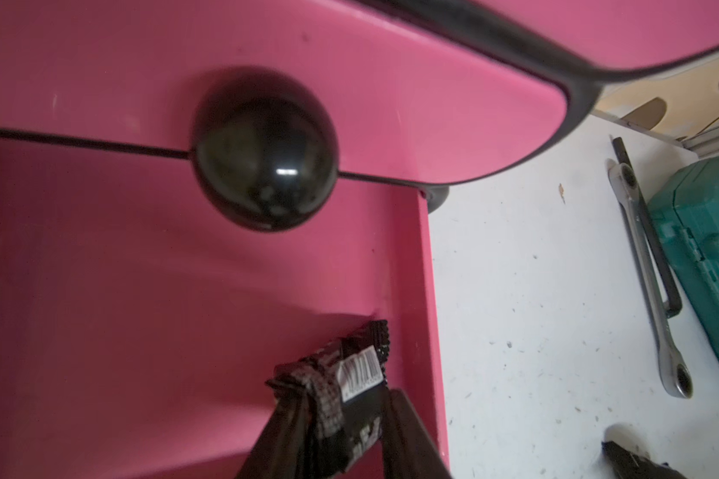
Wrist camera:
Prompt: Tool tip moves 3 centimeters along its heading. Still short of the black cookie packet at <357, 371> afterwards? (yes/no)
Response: No.

